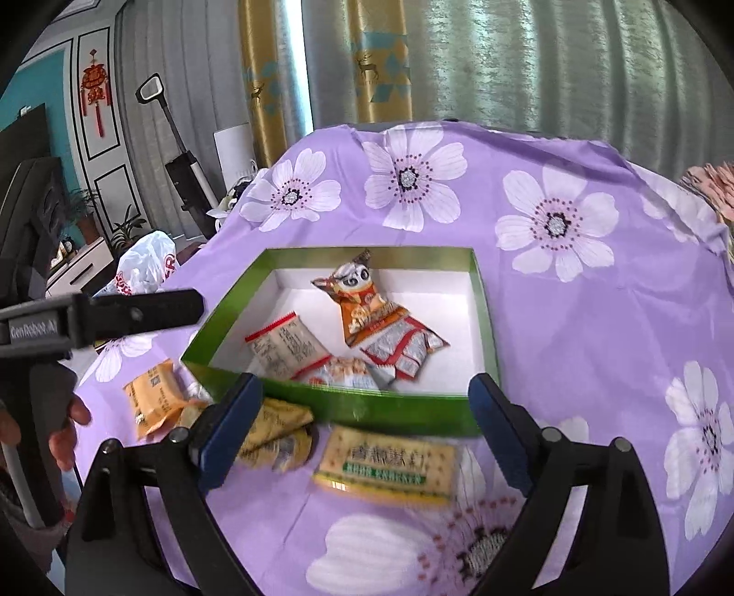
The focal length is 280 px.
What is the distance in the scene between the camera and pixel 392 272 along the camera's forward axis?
350 millimetres

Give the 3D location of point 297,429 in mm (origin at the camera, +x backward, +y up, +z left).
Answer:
(-207, -106, 58)

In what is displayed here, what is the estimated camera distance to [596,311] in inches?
11.28

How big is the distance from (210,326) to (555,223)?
1.761ft

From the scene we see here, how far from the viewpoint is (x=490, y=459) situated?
0.187 metres

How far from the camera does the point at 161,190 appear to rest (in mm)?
1526

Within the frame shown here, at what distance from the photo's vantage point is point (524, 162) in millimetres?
409

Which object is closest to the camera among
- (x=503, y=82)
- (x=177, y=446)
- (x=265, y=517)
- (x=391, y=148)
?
(x=177, y=446)

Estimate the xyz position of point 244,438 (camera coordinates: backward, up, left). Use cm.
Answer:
(-8.6, -5.0, 4.5)

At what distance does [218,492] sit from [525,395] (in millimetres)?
294

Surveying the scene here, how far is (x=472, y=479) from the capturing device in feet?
0.576

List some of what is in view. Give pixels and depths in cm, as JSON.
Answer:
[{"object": "orange panda pack", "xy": [363, 294], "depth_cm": 29.9}, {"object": "red-edged beige pack", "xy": [285, 344], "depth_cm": 30.0}, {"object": "yellow-green cracker pack", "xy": [390, 463], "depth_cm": 18.4}, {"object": "plastic bag", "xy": [147, 266], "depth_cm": 64.7}]

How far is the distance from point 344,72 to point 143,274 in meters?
0.978

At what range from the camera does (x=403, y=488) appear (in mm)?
167

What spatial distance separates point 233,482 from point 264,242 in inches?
17.07

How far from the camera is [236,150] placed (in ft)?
3.134

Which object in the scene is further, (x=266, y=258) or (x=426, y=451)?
(x=266, y=258)

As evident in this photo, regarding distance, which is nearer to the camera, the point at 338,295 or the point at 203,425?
the point at 203,425
